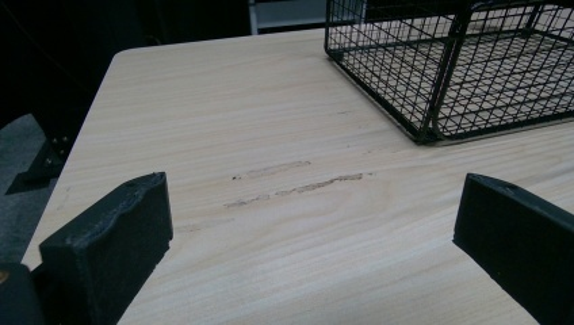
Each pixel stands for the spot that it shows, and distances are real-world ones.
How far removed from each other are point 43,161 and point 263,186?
59.26 inches

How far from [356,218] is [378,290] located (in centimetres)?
4.5

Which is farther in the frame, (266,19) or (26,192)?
(266,19)

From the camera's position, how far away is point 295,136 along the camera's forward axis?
24.6 centimetres

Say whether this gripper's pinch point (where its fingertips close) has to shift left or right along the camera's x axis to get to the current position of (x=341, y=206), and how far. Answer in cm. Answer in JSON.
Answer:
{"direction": "right", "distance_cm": 2.5}

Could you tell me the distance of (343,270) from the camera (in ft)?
0.496

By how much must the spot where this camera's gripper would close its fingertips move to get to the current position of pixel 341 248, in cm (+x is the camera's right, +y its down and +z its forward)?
(2.0, 4.0, 4.8)

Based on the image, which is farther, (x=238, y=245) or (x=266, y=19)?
(x=266, y=19)

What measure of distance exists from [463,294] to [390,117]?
0.163 m

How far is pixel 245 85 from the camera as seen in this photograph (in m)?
0.323

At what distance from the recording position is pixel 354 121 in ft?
0.856

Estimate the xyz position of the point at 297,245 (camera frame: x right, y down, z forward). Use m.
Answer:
(0.006, 0.046, 0.164)

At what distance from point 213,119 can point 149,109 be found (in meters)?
0.073

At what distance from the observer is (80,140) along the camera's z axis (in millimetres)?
254

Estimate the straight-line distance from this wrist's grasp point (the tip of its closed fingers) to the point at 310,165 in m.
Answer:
0.102

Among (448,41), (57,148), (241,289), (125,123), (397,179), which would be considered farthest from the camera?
(57,148)

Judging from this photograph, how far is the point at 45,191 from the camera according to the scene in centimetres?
115.7

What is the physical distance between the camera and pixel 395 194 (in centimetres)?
19.1

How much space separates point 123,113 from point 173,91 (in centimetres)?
5.7

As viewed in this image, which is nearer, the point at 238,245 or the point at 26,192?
the point at 238,245

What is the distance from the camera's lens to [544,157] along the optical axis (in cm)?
21.4

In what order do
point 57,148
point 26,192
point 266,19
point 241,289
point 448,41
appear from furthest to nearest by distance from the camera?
point 266,19 > point 57,148 > point 26,192 > point 448,41 > point 241,289

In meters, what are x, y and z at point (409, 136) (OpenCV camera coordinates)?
(0.100, -0.022, 0.240)

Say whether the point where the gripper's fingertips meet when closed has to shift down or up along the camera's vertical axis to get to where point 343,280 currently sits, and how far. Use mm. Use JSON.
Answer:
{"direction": "down", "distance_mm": 52}

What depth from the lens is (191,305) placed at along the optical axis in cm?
13.9

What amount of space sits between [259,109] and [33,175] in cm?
138.8

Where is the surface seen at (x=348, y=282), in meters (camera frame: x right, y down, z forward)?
(0.031, 0.060, 0.146)
